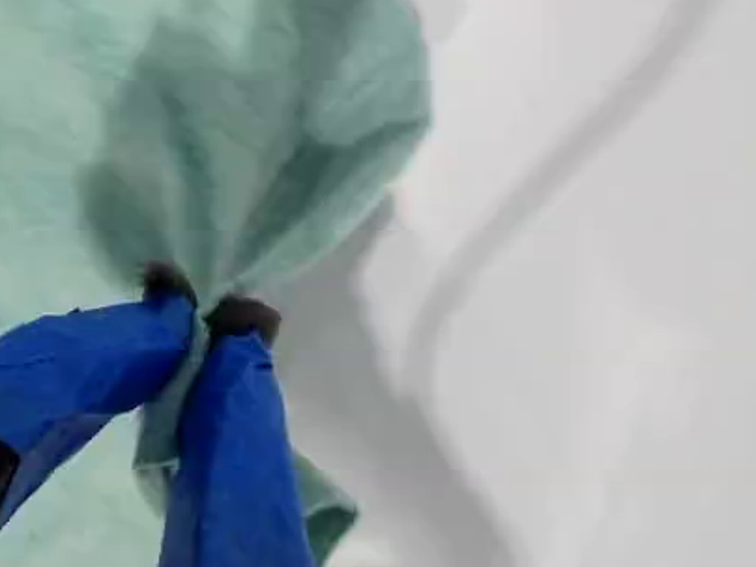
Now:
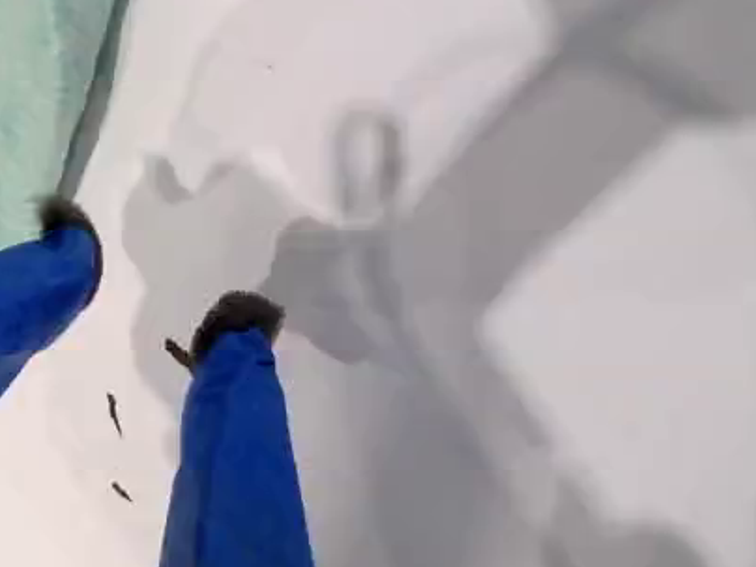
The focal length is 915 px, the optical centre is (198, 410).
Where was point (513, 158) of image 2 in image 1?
out of view
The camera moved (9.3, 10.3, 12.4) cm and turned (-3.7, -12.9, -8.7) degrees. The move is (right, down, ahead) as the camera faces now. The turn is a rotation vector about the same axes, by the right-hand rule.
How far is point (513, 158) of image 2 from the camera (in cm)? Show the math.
Match in image 1: out of view, so can't triangulate
Depth by eye ≈ 12.3 cm
